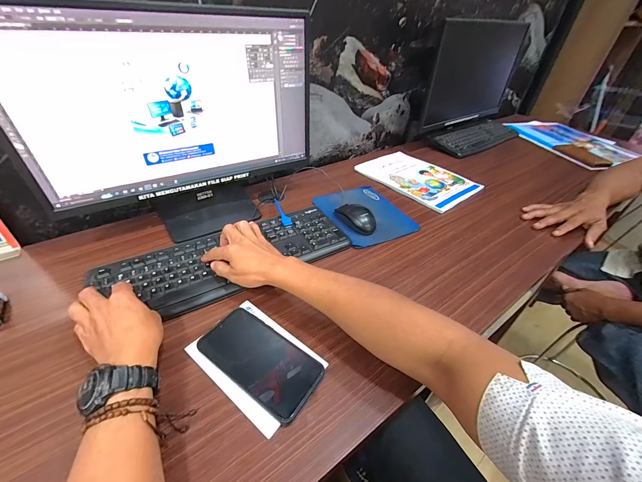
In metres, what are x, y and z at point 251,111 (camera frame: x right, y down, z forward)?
(-0.139, -0.258, 0.549)

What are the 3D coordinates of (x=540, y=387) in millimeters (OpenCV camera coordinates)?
(174, 116, 220)

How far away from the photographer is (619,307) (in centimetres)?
71.3

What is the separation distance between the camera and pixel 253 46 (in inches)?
19.27

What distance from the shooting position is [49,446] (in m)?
0.293

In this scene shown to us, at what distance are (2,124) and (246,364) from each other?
0.467 metres

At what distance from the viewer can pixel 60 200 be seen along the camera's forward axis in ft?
1.496

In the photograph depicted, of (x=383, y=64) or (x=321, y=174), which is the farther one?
(x=383, y=64)

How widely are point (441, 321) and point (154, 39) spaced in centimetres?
55.8

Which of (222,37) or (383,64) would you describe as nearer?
(222,37)

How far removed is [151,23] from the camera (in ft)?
1.338

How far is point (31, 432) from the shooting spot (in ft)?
0.990

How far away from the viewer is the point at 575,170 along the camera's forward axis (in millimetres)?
1068

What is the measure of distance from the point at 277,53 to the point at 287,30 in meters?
0.041

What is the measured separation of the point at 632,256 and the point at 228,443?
1.210 m

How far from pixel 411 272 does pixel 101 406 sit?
45.6 centimetres

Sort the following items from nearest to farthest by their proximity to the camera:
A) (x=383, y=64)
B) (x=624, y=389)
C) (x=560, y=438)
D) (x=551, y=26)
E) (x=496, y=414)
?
(x=560, y=438) → (x=496, y=414) → (x=624, y=389) → (x=383, y=64) → (x=551, y=26)

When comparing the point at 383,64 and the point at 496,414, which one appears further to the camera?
the point at 383,64

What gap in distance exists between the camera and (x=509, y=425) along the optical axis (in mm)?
212

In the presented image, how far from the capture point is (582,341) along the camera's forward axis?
79.5cm

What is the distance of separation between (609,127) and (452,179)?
197.6cm

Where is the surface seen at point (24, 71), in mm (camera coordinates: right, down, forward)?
(-395, -225, 368)

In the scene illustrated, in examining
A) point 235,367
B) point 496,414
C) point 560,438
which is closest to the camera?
point 560,438
